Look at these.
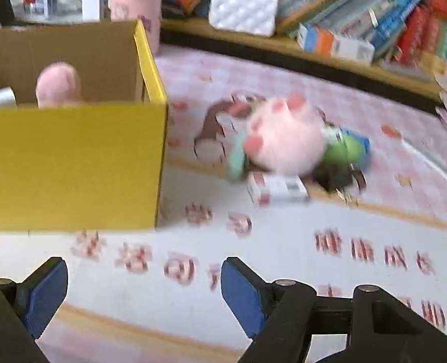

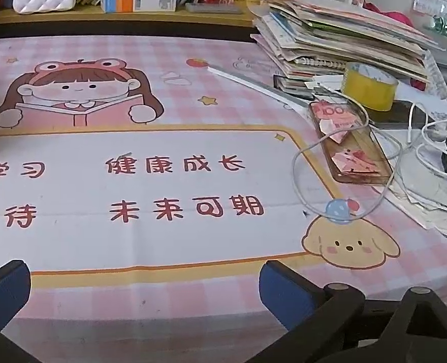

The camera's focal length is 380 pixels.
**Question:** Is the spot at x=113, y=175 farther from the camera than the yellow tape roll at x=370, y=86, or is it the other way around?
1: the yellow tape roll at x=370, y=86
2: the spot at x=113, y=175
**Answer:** 1

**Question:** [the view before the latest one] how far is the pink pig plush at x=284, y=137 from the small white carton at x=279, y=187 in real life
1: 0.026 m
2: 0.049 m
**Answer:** 2

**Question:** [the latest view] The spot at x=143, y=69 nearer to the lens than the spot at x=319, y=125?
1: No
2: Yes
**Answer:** 1

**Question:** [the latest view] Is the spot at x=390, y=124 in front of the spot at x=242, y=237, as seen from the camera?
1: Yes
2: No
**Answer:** 2

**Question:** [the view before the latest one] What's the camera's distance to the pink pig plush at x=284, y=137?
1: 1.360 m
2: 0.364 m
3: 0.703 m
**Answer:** 2

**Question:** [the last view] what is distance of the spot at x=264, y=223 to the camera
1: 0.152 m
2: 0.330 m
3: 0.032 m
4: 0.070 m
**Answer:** 2

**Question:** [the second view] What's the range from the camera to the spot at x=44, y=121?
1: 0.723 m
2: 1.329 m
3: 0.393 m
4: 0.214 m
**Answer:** 3

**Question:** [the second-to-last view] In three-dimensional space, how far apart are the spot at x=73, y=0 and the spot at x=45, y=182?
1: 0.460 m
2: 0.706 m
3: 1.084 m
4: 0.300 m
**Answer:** 2

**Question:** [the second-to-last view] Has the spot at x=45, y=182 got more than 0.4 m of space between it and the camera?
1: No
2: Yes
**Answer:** 1

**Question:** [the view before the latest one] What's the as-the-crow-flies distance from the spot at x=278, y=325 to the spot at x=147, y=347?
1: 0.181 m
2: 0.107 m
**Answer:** 1

